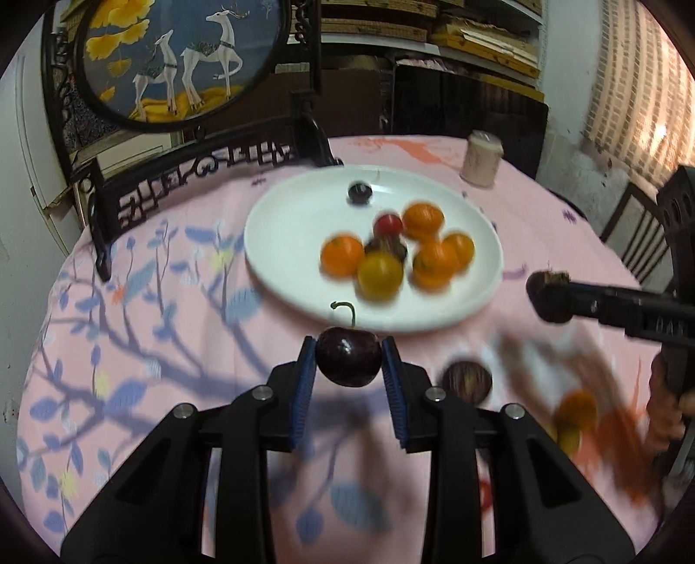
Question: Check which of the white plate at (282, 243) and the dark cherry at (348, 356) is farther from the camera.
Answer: the white plate

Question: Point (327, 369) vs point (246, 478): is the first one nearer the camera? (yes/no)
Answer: no

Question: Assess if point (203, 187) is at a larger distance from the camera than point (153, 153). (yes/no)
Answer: no

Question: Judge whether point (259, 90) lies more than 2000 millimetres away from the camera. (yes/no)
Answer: no

